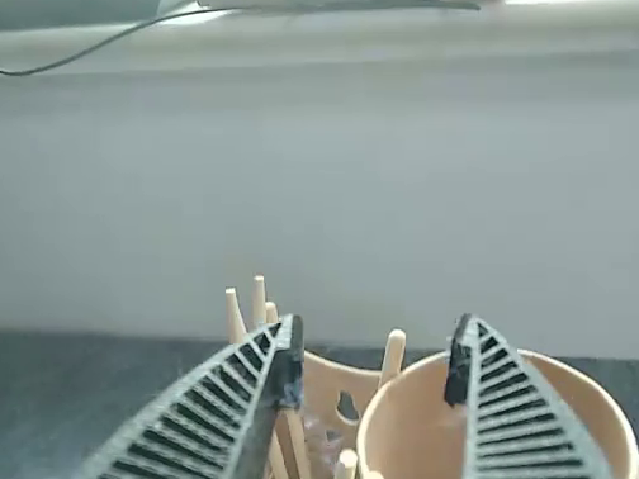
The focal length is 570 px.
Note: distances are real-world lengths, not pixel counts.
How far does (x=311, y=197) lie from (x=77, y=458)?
0.808 feet

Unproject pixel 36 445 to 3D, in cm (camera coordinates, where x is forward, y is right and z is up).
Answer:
(43.0, -20.6, -15.0)

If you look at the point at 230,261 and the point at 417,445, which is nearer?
the point at 417,445

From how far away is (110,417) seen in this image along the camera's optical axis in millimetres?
445

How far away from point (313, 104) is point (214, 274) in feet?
0.568

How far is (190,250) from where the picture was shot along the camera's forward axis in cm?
46.5

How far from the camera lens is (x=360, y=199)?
40.8 cm

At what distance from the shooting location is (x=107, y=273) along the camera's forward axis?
49.7 centimetres

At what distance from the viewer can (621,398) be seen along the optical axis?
402 mm

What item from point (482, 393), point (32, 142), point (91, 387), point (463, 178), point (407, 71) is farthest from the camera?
point (91, 387)

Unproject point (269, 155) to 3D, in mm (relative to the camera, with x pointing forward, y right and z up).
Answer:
(405, -36, 60)

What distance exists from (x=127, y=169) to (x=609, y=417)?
1.227ft

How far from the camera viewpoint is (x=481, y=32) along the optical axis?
0.999 feet

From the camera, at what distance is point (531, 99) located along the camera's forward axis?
1.121 feet

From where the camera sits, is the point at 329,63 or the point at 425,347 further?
the point at 425,347

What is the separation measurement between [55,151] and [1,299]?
0.179 metres

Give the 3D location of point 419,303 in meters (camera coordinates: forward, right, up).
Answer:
(0.444, 0.078, -0.050)

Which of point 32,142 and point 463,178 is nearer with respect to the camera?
point 463,178

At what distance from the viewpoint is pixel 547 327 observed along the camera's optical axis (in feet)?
1.411

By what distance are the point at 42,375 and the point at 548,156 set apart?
1.438ft

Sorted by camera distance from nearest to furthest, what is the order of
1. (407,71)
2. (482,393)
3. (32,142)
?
(482,393) < (407,71) < (32,142)

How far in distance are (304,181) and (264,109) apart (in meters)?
0.059

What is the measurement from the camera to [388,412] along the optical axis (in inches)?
7.22
